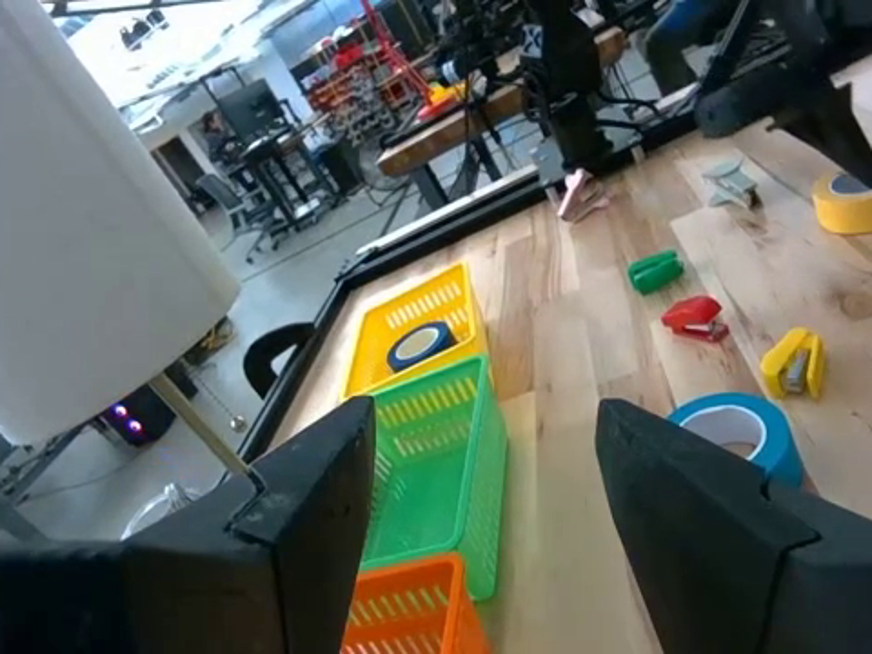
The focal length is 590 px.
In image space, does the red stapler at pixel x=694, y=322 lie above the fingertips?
yes
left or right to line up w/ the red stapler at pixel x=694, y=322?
right
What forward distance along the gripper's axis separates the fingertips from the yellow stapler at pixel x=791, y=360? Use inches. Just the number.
7.3
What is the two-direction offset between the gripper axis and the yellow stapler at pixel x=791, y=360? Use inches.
6.7 to the right, 2.4 down
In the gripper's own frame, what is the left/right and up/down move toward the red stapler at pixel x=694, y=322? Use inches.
5.8 to the right, 2.5 down
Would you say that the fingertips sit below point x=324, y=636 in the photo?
no
